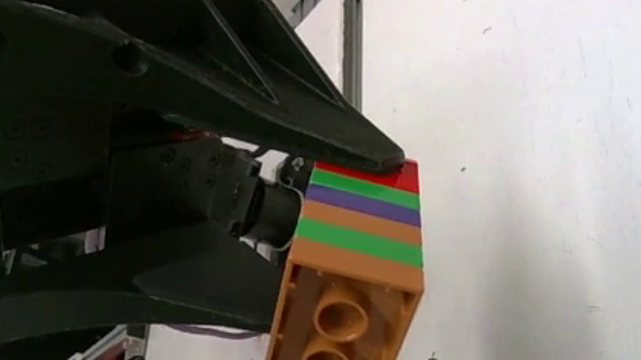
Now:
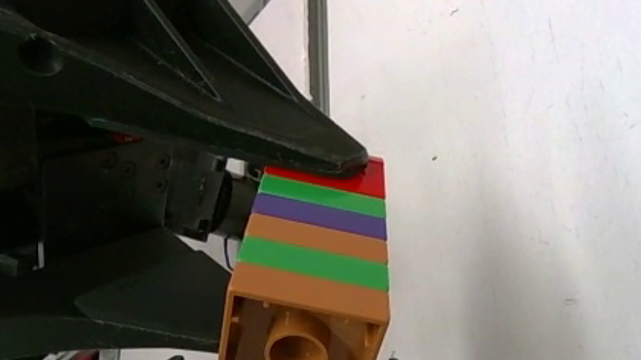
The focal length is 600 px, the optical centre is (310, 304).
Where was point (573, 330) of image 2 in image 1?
[594, 336]
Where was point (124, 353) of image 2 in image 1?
[150, 348]
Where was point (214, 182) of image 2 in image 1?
[248, 186]
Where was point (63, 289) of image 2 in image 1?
[119, 268]
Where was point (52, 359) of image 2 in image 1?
[78, 358]
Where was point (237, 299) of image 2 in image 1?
[295, 267]
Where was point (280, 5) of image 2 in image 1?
[317, 20]
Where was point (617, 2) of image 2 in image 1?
out of view
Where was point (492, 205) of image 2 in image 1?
[518, 215]
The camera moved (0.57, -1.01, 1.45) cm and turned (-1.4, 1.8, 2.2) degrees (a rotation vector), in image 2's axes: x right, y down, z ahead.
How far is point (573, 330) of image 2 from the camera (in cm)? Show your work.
Same point in image 1: (594, 336)
Lens distortion: small
With the camera's turn undone = (594, 336) rotated by (1.4, -1.8, -2.2) degrees = (572, 311)
Parallax in y = 311 - 330 = -19 px
Pixels from centre = 311 - 304 = 7 px
Depth = (focal length * move down - pixels from centre * move ahead) / parallax = (600 * (-1.01) - 7 * 1.45) / (-19) = (-606 - 10.15) / (-19) = -616.15 / (-19) = 32.4 cm
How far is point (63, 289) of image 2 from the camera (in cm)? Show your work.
Same point in image 1: (119, 268)
Lens distortion: small
With the camera's turn undone = (119, 268) rotated by (1.4, -1.8, -2.2) degrees = (96, 261)
Parallax in x = 96 - 63 = 33 px
Pixels from centre = 96 - 310 = -214 px
Depth = (focal length * move right - pixels from centre * move ahead) / parallax = (600 * 0.57 - (-214) * 1.45) / 33 = (342 - (-310.3)) / 33 = 652.3 / 33 = 19.8 cm
